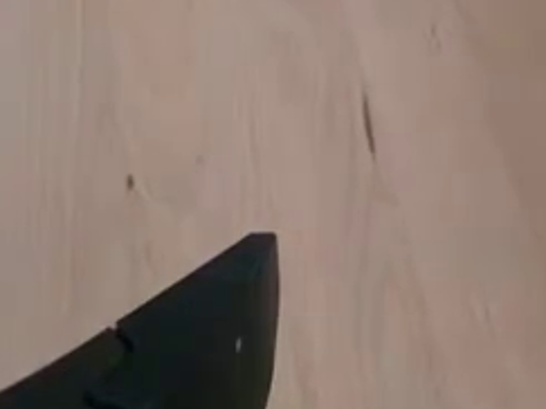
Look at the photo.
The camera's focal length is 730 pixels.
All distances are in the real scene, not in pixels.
Length of the straight line joining the point at [19, 133] and the point at [286, 25]? Tell me briefly.
About 106 millimeters, straight-line.
Are the camera and the point at [317, 178] more than 600 millimeters apart? Write 1 for yes and 0 for no.
0
Estimate the real-world distance between the point at [86, 291] and the point at [542, 196]. Tell me briefly.
About 163 millimeters apart.
Length of the straight line joining the point at [50, 257] and the point at [57, 158]? Tell me briefly.
They're about 36 millimeters apart.
The point at [286, 25] farther than the point at [50, 257] by? Tell me briefly.
Depth difference is 39 millimeters.
How far off is the point at [86, 291] from whoever took this picture? Tell me briefly.
It's about 245 millimeters away.
is the point at [57, 158] closer than 600 millimeters to the camera
Write 1 for yes and 0 for no.
1
